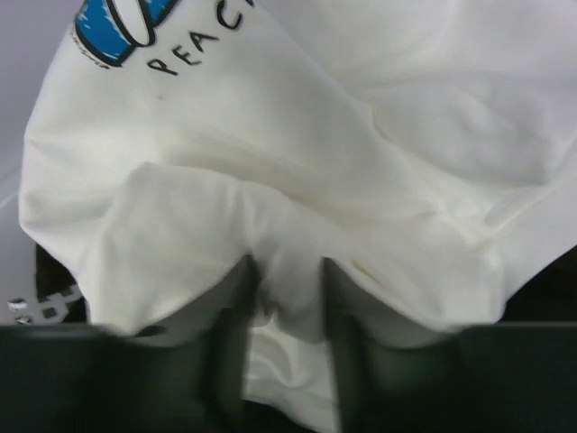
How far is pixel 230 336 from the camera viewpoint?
9.3 centimetres

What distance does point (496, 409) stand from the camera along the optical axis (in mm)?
32

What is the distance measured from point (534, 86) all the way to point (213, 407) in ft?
0.575

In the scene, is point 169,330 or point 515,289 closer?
point 169,330

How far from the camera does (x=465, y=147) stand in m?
0.154

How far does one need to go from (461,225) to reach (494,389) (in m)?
0.143

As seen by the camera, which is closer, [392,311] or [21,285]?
[392,311]

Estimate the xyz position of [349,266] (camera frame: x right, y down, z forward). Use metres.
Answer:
(0.025, 0.020, 0.152)

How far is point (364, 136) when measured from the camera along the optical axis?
15.6 centimetres

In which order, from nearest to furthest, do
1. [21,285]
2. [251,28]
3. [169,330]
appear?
[169,330], [251,28], [21,285]

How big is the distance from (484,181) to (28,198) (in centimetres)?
21.0

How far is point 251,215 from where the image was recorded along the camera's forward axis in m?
0.148

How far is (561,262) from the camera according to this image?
15.9 centimetres

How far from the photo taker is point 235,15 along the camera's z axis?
5.75 inches

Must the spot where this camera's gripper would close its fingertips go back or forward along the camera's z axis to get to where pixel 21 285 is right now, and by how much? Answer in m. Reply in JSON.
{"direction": "forward", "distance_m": 0.051}

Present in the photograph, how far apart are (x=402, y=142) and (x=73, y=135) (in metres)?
0.148

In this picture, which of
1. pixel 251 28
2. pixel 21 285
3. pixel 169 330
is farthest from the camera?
pixel 21 285

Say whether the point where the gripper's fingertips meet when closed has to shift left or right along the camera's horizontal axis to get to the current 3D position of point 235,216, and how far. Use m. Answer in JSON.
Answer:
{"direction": "left", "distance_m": 0.022}

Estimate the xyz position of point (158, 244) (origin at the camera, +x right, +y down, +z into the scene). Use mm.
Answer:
(-57, 10, 150)

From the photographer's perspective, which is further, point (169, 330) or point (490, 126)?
point (490, 126)

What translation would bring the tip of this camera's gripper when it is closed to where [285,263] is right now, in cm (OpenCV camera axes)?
(-0.1, -0.1, 0.0)

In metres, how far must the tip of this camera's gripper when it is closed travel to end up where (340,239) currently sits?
0.026

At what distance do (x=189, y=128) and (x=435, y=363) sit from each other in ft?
0.464

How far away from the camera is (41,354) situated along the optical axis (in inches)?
1.29

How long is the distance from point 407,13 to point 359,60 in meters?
0.028

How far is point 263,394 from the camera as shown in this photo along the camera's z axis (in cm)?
16.8

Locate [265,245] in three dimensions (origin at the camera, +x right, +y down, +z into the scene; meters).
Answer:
(-0.011, 0.011, 0.149)
